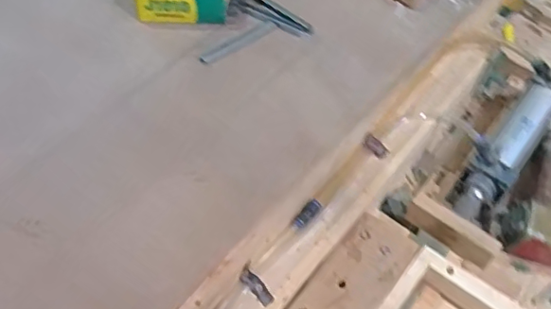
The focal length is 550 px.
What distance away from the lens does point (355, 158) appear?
27.95 inches

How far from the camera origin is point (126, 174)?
0.616 meters

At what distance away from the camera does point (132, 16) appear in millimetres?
744

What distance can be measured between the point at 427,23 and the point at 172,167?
15.42 inches

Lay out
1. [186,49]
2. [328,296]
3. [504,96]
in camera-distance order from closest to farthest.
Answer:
[328,296]
[186,49]
[504,96]

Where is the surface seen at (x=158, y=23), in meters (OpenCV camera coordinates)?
(-0.154, -0.173, 0.730)

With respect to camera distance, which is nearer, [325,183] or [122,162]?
[122,162]

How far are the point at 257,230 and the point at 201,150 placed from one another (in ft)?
0.365

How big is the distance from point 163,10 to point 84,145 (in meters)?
0.216

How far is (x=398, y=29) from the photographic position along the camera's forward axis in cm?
74.9

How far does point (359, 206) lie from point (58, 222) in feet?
1.145

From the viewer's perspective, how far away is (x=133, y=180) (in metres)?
0.615

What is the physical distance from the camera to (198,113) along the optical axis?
65.2cm

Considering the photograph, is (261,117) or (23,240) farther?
(261,117)

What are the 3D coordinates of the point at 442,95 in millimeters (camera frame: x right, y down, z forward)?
(234, -82, 781)

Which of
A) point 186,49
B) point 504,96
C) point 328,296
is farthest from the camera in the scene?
point 504,96

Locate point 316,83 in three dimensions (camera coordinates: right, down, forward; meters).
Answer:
(0.052, -0.089, 0.700)

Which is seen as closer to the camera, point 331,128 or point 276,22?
point 331,128

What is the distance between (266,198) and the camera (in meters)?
0.612

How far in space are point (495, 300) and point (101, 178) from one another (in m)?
0.471

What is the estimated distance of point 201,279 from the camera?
0.579 meters

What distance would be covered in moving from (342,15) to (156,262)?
16.55 inches

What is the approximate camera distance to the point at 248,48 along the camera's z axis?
72.4cm
